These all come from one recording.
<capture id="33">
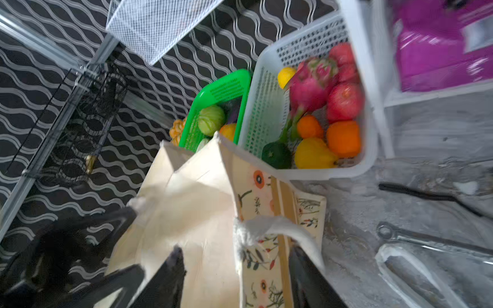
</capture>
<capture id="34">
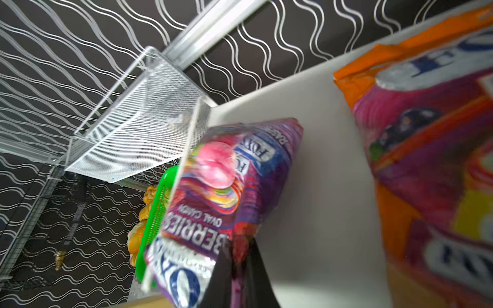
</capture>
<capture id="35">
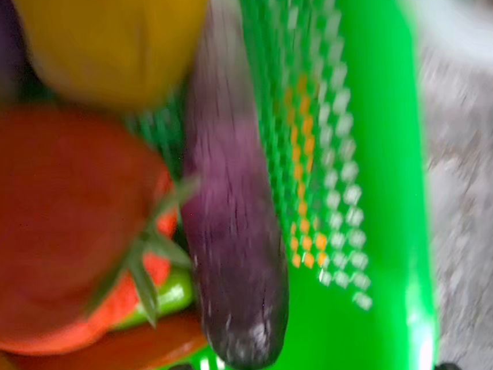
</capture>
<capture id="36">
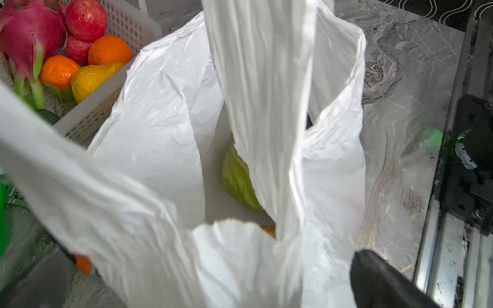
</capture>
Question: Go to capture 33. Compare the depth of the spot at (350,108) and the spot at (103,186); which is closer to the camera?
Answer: spot at (350,108)

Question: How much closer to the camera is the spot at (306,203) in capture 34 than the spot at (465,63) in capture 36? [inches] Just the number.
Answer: 17.0

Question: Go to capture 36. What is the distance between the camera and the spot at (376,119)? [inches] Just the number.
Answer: 19.1

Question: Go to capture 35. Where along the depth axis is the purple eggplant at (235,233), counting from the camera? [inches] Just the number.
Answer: 6.3

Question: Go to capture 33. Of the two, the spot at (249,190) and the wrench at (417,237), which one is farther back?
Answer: wrench at (417,237)

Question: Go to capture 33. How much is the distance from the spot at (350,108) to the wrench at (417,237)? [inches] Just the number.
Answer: 8.0

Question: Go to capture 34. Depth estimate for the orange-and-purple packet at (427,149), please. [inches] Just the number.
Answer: 2.8

